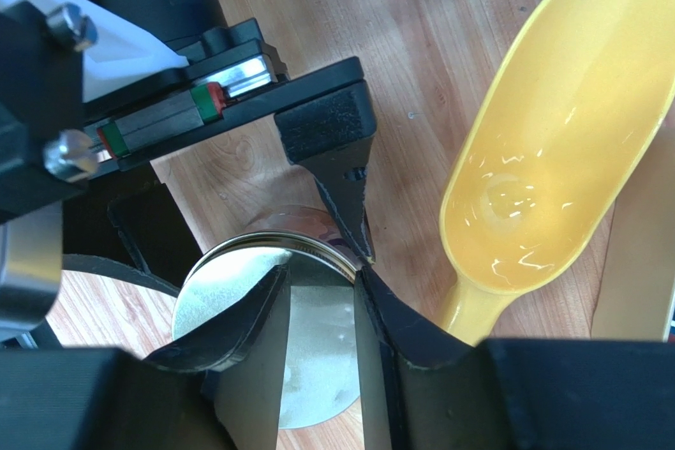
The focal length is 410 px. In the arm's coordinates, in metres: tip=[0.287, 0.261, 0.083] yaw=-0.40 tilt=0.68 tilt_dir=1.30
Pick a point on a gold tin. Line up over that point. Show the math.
Gold tin: at (637, 249)
Spot straight below the gripper: (319, 273)
Gap right in the image ~ 0.132 m
Gap up in the image ~ 0.001 m
Image right, in the arm's axes = (cos(yaw), sin(yaw)) = (cos(-0.40), sin(-0.40)) = (0.921, -0.389)
Image up, in the arm's axes = (-sin(yaw), cos(yaw)) = (0.389, 0.921)
Move = gap right * image right + gap up * image up = 0.132 * (0.921, -0.389) + 0.001 * (0.389, 0.921) = (0.122, -0.050) m
Target = tip + move = (0.287, 0.261) + (0.122, -0.050) = (0.409, 0.211) m
Distance to move = sqrt(0.122**2 + (-0.050)**2) = 0.132 m
Already lined up (within 0.02 m)? 0.132 >= 0.02, so no
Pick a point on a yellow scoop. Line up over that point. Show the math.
Yellow scoop: at (550, 163)
Spot straight below the gripper: (319, 273)
Gap right in the image ~ 0.092 m
Gap up in the image ~ 0.038 m
Image right, in the arm's axes = (cos(yaw), sin(yaw)) = (cos(-0.40), sin(-0.40)) = (0.921, -0.389)
Image up, in the arm's axes = (-sin(yaw), cos(yaw)) = (0.389, 0.921)
Move = gap right * image right + gap up * image up = 0.092 * (0.921, -0.389) + 0.038 * (0.389, 0.921) = (0.100, -0.001) m
Target = tip + move = (0.287, 0.261) + (0.100, -0.001) = (0.387, 0.260) m
Distance to move = sqrt(0.100**2 + (-0.001)**2) = 0.100 m
Already lined up (within 0.02 m)? 0.100 >= 0.02, so no
